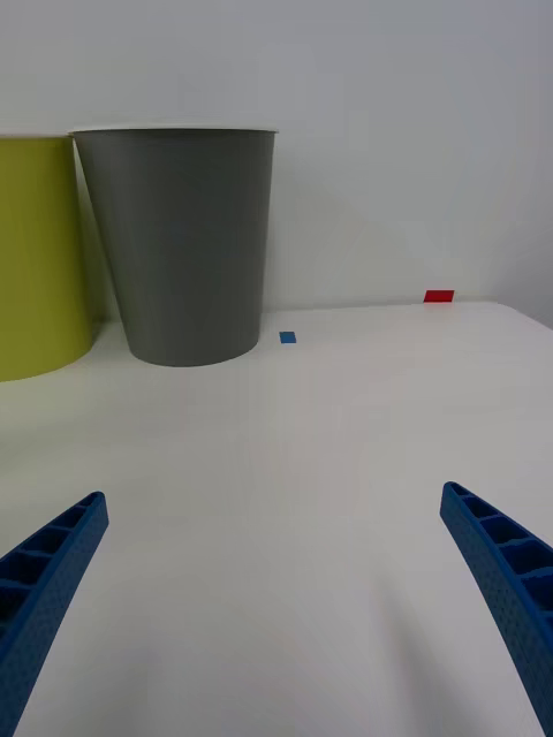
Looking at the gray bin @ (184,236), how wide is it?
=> 16.5 centimetres.
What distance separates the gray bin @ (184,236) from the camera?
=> 42.1 centimetres.
